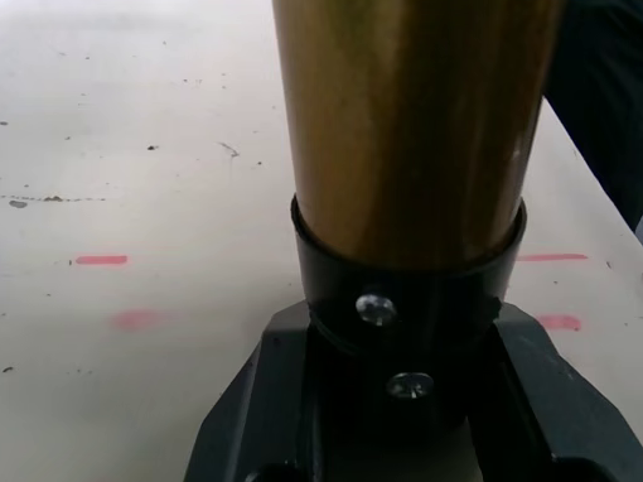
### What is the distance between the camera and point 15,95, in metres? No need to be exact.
Roughly 0.16 metres

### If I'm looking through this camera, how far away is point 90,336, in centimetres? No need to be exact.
Roughly 10 centimetres

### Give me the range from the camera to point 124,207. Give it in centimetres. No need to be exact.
Roughly 13 centimetres

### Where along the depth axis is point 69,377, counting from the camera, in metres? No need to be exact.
Roughly 0.09 metres

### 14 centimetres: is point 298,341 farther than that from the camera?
No

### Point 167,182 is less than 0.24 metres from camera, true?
Yes

